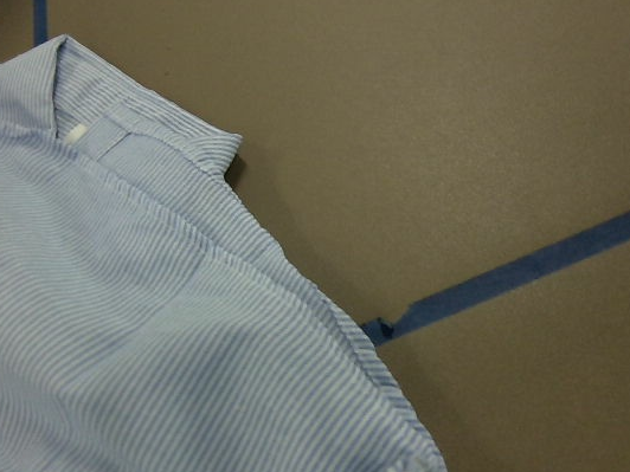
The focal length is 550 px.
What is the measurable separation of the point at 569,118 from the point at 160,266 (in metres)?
0.172

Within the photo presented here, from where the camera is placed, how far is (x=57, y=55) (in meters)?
0.325

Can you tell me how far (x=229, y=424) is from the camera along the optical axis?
0.167 m

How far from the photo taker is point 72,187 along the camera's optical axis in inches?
10.28

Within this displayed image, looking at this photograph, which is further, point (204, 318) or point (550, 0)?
point (550, 0)

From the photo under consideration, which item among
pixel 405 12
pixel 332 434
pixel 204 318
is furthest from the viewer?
pixel 405 12

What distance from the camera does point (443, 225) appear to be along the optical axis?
0.683 ft

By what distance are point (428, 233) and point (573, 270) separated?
5.2cm

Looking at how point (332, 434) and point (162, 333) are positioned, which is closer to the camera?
point (332, 434)

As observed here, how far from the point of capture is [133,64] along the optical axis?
0.316m

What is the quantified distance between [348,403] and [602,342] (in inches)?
3.29

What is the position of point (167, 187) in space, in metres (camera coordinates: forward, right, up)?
(0.242, -0.065, 0.021)

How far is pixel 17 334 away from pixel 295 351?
0.097 metres

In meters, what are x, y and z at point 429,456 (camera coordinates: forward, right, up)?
(0.159, 0.034, -0.065)

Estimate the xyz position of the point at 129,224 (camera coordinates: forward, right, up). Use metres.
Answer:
(0.231, -0.077, 0.005)

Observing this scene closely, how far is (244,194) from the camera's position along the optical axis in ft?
0.801

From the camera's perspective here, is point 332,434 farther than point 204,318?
No

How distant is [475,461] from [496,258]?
0.230 ft

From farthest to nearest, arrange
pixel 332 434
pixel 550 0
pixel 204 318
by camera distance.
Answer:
pixel 550 0 > pixel 204 318 > pixel 332 434

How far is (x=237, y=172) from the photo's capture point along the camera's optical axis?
0.252 metres

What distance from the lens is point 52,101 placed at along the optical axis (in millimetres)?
312

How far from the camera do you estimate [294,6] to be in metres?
0.303

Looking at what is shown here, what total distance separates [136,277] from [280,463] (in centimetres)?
9.3
